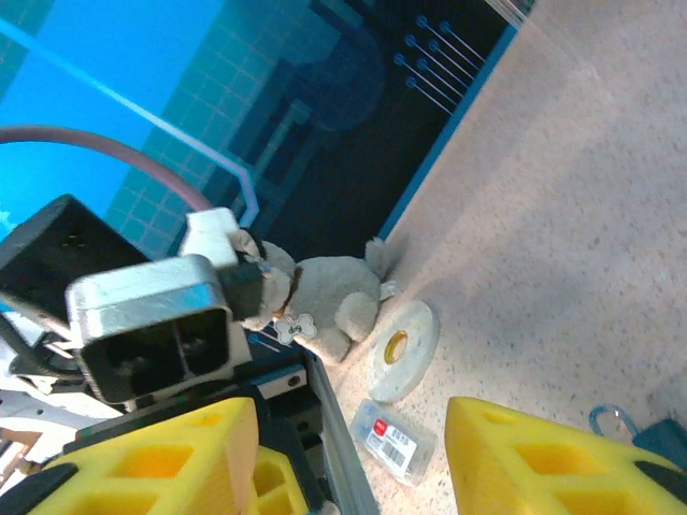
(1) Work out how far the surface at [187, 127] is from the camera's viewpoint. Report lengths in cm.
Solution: 67.5 cm from the camera.
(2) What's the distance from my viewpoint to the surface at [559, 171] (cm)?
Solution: I'd say 40.9 cm.
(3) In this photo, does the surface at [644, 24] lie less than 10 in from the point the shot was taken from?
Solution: No.
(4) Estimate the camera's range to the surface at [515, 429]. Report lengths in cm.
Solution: Estimated at 7.3 cm.
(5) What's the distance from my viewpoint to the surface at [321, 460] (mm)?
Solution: 203 mm, roughly.
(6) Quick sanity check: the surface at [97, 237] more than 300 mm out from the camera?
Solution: No.
